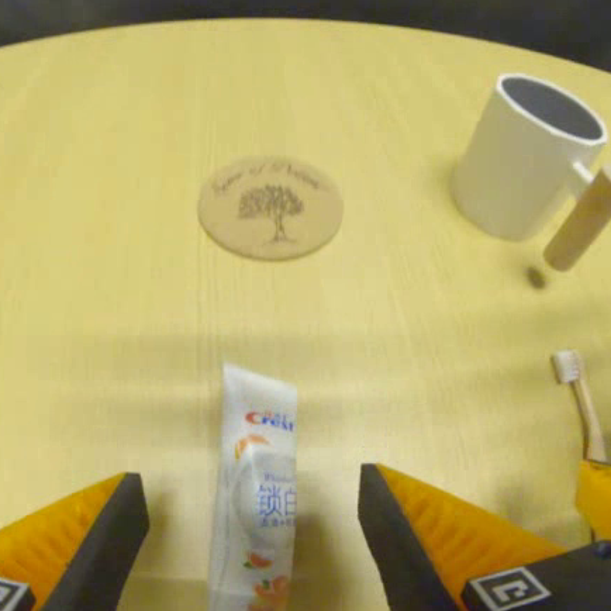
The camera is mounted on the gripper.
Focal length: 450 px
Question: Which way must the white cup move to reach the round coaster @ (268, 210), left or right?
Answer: left

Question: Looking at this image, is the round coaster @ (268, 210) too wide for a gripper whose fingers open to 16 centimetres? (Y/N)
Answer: N

